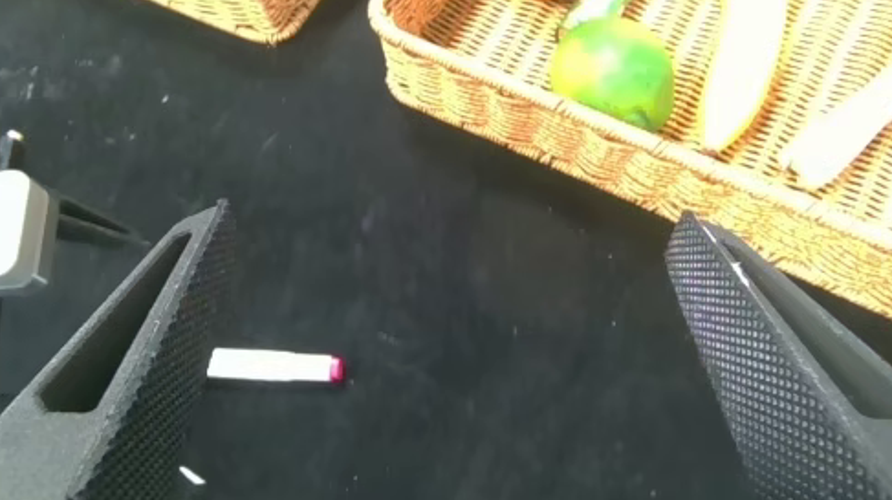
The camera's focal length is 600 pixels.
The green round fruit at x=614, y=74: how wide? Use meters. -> 0.067 meters
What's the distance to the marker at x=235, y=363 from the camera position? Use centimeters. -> 35.0 centimeters
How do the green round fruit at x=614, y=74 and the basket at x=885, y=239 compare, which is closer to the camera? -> the basket
